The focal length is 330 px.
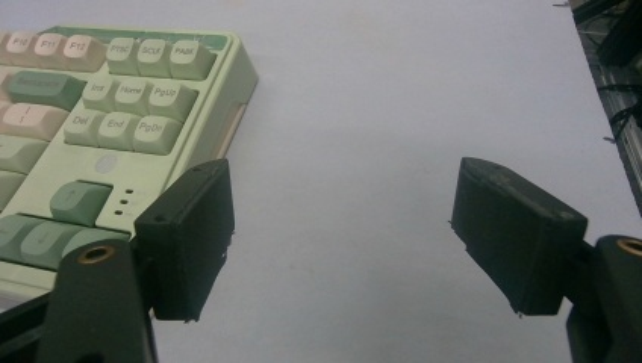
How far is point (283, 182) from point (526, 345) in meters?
0.122

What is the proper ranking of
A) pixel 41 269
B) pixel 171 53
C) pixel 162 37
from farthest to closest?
pixel 162 37 > pixel 171 53 > pixel 41 269

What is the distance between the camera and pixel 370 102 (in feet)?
0.620

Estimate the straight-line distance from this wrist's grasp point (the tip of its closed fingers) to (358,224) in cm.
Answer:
4.3

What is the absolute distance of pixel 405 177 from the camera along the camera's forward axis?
0.527 ft

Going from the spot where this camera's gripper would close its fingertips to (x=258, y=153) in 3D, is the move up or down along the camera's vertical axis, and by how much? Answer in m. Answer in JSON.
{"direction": "up", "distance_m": 0.022}

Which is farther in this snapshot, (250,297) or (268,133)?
(268,133)

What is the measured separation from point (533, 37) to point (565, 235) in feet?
0.618

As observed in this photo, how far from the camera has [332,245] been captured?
0.486 feet

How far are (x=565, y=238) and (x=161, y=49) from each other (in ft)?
0.597

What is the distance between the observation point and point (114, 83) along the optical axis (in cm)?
16.0

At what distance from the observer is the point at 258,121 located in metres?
0.191

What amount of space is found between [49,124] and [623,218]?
0.263m

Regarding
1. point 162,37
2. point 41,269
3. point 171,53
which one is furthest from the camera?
point 162,37

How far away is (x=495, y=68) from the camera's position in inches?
7.57

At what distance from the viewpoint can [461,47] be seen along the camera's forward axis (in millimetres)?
204

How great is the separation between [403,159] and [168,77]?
0.128 meters

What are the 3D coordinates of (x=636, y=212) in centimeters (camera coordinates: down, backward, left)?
(1.3, -13.9, -13.4)

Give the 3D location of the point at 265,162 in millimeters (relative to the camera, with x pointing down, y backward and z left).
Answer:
(-10, -176, 29)

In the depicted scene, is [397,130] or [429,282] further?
[397,130]

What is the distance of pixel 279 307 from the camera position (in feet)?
0.448

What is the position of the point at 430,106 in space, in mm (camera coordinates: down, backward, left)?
(-41, -182, -61)

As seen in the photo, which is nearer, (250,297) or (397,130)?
(250,297)

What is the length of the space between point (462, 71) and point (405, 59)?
0.114 ft

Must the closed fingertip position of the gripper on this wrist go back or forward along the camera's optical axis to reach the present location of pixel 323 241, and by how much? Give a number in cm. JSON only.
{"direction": "forward", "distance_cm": 3.7}

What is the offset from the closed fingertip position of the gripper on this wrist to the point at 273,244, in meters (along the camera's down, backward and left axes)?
(0.022, -0.039, 0.030)

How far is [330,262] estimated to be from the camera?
0.473ft
